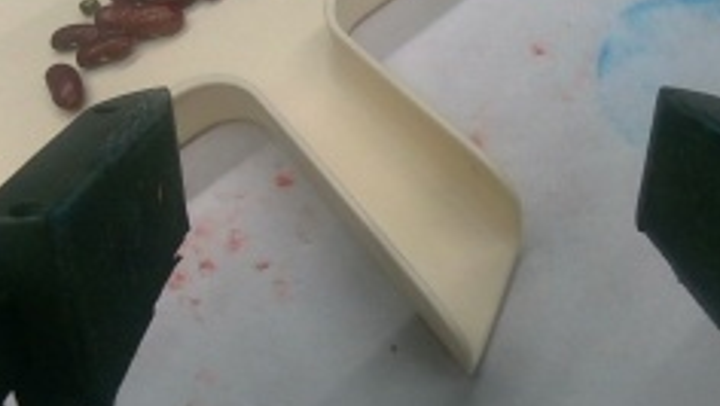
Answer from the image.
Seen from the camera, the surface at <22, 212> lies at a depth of 7 cm.
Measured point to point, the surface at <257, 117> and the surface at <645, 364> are 10 cm apart.
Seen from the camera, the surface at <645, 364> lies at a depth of 13 cm.
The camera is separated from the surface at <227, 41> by 18 cm.
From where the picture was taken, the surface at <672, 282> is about 13 cm away.
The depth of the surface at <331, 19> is 16 cm.
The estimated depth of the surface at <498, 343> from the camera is 13 cm.
